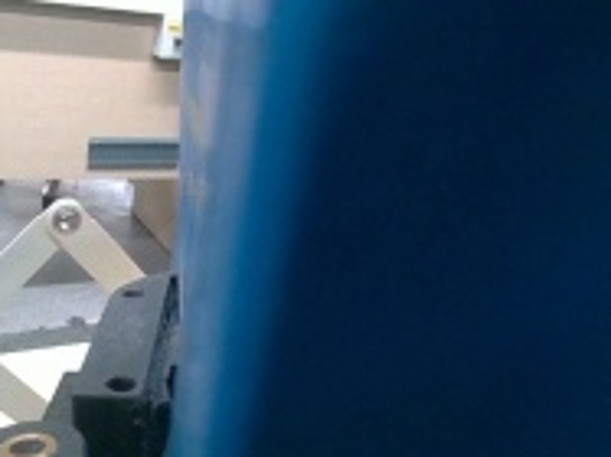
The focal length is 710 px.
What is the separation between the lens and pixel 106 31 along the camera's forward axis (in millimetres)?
1414

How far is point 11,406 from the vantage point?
247 mm

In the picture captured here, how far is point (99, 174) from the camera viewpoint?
153.7 cm

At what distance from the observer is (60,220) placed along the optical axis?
9.13 inches

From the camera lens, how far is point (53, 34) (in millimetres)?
1357

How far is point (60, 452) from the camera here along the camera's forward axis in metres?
0.071

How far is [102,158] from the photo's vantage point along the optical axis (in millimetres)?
1526

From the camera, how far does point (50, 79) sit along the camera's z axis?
1390 mm
